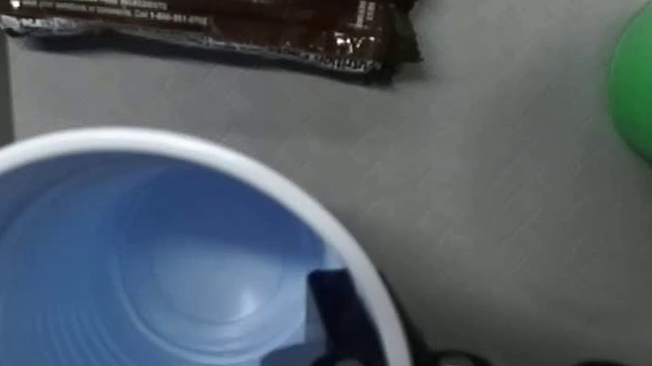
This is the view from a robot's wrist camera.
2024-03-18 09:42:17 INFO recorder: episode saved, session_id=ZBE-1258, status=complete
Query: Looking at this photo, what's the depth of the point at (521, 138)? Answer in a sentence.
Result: From the viewpoint of this photo, the point at (521, 138) is 288 millimeters away.
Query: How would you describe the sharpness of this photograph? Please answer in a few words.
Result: Soft and somewhat blurry.
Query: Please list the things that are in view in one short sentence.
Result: In view are a blue cup with a white rim, a brown wrapper, a rounded green object and dark gripper parts, above a grey surface.
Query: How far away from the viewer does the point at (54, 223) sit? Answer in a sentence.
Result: The point at (54, 223) is at a depth of 189 millimeters.
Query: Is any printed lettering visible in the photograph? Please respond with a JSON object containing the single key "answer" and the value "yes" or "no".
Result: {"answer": "yes"}
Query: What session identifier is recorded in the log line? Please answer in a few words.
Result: ZBE-1258
